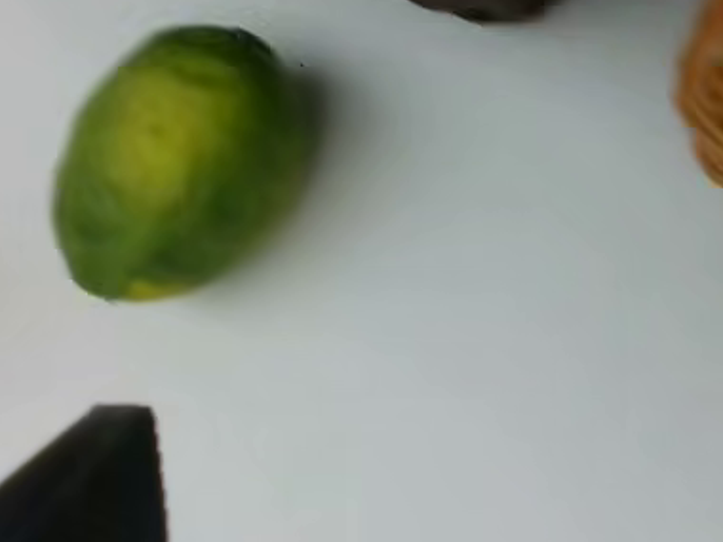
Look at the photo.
How far apart are the jaw tips and the green fruit at (x=185, y=158), in inches?
Answer:
8.1 inches.
